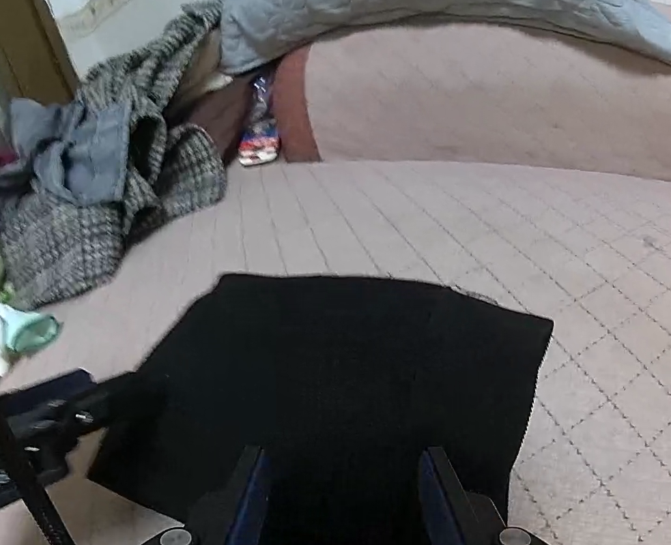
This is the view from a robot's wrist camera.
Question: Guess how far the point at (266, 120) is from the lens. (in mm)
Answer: 691 millimetres

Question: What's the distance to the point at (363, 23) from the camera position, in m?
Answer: 0.53 metres

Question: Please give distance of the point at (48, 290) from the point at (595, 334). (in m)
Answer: 0.56 metres

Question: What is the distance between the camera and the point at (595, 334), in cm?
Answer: 21 centimetres

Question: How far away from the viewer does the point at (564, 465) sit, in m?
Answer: 0.16 metres

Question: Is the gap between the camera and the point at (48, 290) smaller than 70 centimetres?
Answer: yes

